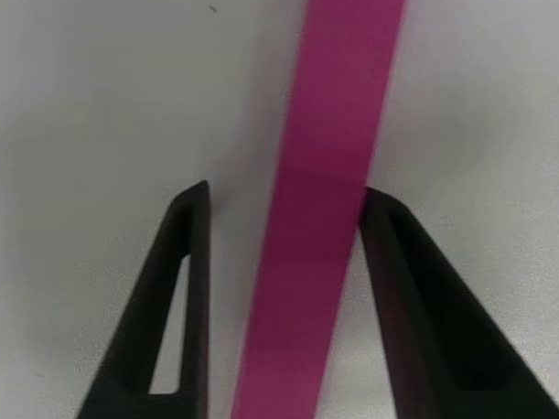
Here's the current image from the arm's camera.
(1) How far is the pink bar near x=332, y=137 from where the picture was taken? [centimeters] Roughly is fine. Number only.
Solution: 11
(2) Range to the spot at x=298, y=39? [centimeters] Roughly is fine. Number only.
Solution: 12
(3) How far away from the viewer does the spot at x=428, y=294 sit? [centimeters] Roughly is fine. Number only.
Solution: 10
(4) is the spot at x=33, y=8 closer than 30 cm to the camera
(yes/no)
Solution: yes
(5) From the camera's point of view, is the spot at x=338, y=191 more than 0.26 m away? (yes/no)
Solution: no
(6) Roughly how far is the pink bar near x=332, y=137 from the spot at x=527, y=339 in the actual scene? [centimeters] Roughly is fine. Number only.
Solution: 7
